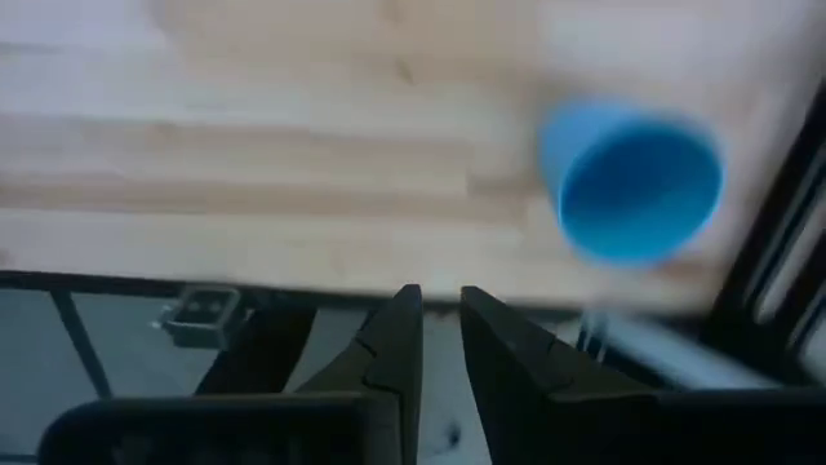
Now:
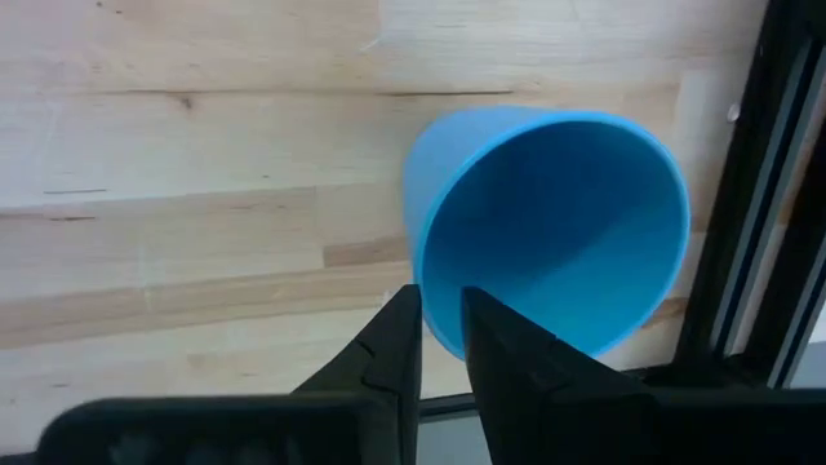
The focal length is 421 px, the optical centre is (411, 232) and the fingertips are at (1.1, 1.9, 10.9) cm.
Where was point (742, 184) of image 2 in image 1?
[796, 176]
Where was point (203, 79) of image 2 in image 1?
[424, 59]
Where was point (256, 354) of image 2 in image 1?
[407, 245]
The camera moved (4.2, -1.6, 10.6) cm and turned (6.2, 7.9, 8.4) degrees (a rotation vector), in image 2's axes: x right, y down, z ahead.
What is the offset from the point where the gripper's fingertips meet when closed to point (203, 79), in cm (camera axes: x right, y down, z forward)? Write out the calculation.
Match in image 1: (424, 59)
Lens distortion: small
With the camera's turn undone = (424, 59) rotated by (-6.2, -7.9, -8.4) degrees = (345, 113)
Shift in x = 345 − 203 = 142 px
Pixels from centre = 345 − 411 = -66 px
Depth = (focal length × move right − pixels from centre × move ahead) ÷ shift = (421 × 4.2 − (-66) × 10.6) ÷ 142 = (1768.2 − (-699.6)) ÷ 142 = 2467.8 ÷ 142 = 17.4 cm
Right of the camera = (x − centre x) × depth ÷ focal length = (203 − 411) × 17.4 ÷ 421 = -8.6 cm
Down from the camera = (y − centre y) × depth ÷ focal length = (79 − 232) × 17.4 ÷ 421 = -6.3 cm
Offset = (right, down, depth) − fingertips = (-8.6, -6.3, 17.4) − (1.1, 1.9, 10.9) = (-9.7, -8.2, 6.5) cm
Is that point where the fingertips would close? no
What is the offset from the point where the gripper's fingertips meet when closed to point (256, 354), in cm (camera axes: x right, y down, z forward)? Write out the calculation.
Match in image 1: (407, 245)
Lens distortion: small
With the camera's turn undone = (407, 245) rotated by (-6.2, -7.9, -8.4) degrees = (354, 296)
Shift in x = 354 − 256 = 98 px
Pixels from centre = 354 − 411 = -57 px
Depth = (focal length × move right − pixels from centre × move ahead) ÷ shift = (421 × 4.2 − (-57) × 10.6) ÷ 98 = (1768.2 − (-604.2)) ÷ 98 = 2372.4 ÷ 98 = 24.2 cm
Right of the camera = (x − centre x) × depth ÷ focal length = (256 − 411) × 24.2 ÷ 421 = -8.9 cm
Down from the camera = (y − centre y) × depth ÷ focal length = (354 − 232) × 24.2 ÷ 421 = 7.0 cm
Offset = (right, down, depth) − fingertips = (-8.9, 7.0, 24.2) − (1.1, 1.9, 10.9) = (-10.0, 5.1, 13.3) cm
Is that point where the fingertips would close? no
